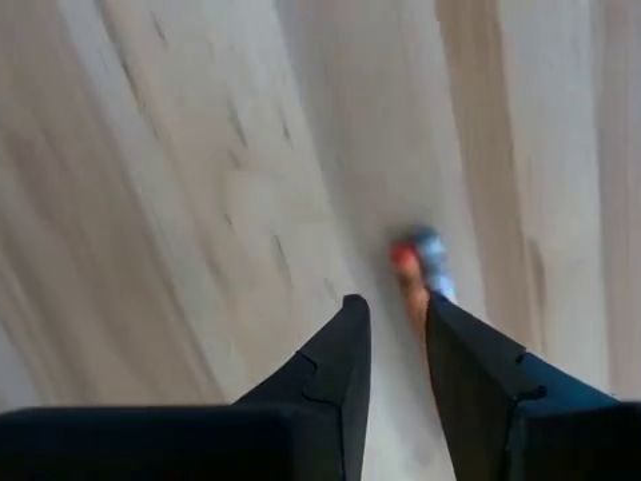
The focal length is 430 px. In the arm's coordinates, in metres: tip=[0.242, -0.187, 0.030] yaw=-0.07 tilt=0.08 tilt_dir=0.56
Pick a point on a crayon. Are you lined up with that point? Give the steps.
Crayon: at (415, 262)
Where the gripper would land: (386, 260)
Gap right in the picture: about 0.010 m
Gap up in the picture: about 0.000 m
Picture right, in the arm's axes = (cos(yaw), sin(yaw)) = (cos(-0.07), sin(-0.07)) = (0.998, -0.070)
Picture up, in the arm's axes = (-sin(yaw), cos(yaw)) = (0.070, 0.998)
Move = gap right * picture right + gap up * picture up = 0.010 * (0.998, -0.070) + 0.000 * (0.070, 0.998) = (0.010, -0.001) m
Goal = tip + move = (0.242, -0.187) + (0.010, -0.001) = (0.252, -0.188) m
Distance to move = sqrt(0.010^2 + (-0.001)^2) = 0.010 m
Lined up (within 0.02 m)? 0.010 < 0.02, so yes
